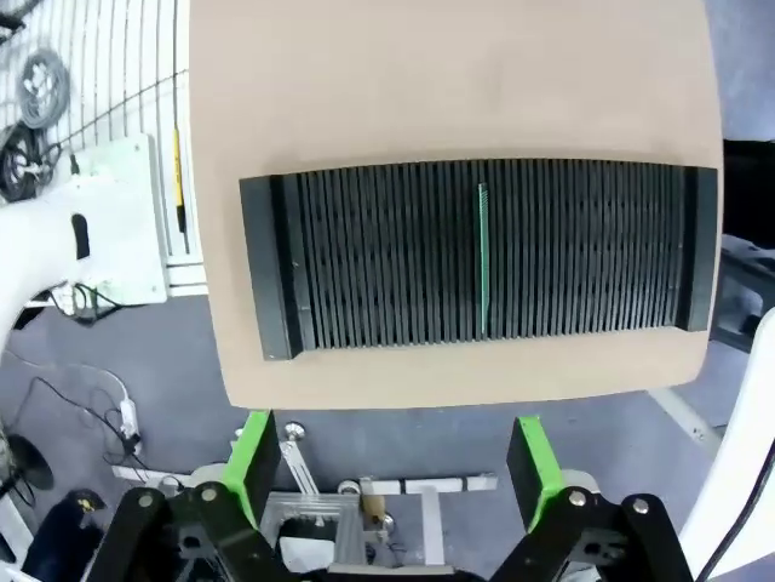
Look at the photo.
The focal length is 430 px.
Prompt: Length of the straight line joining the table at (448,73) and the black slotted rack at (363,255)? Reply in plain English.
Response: As the crow flies, the table to the black slotted rack is 19.8 cm.

